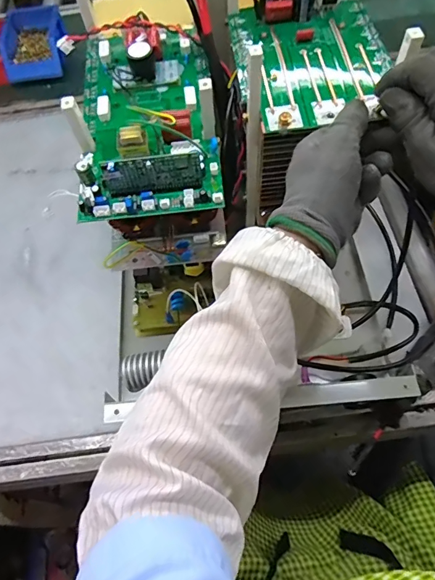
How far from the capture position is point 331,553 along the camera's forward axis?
0.574 metres

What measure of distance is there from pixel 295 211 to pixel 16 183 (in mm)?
575

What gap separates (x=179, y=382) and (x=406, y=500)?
501 millimetres

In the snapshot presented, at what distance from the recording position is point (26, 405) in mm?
510

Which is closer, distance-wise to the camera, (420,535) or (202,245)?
(202,245)

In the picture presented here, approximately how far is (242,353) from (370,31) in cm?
35.5

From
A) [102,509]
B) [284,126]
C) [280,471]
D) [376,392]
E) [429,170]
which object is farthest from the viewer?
[280,471]

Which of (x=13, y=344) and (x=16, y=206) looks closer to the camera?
(x=13, y=344)

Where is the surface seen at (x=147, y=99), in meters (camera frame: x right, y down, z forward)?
(-0.068, -0.184, 0.405)

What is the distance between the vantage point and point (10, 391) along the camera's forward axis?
1.703ft

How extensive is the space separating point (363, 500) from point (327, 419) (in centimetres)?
22.3

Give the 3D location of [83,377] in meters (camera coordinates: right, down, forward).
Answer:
(-0.173, 0.113, 0.531)

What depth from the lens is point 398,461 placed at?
635 millimetres

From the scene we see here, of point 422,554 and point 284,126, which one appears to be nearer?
point 284,126

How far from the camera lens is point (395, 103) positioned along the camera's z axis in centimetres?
33.4

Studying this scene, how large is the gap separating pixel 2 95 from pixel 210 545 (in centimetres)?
91.7

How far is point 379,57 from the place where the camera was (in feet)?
1.333

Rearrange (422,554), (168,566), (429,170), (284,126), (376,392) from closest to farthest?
(168,566) → (429,170) → (284,126) → (376,392) → (422,554)

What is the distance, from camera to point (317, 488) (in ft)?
2.829

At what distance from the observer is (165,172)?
345 mm

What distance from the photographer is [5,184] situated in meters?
0.699

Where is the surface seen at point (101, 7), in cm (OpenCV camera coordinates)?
(-13.1, -31.7, 47.4)

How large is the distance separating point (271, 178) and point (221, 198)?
0.405 ft
